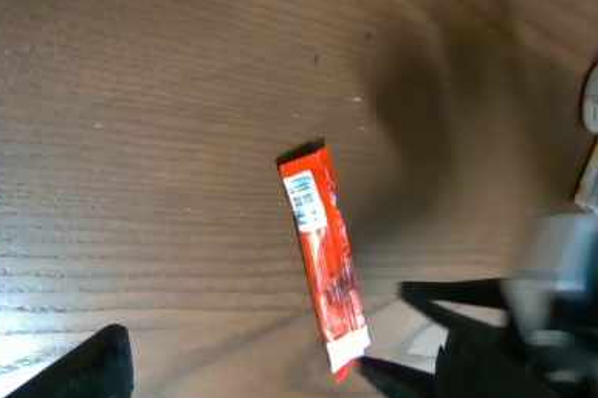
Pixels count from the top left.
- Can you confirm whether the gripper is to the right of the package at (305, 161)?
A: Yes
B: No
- B
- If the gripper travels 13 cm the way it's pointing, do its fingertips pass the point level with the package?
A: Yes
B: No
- B
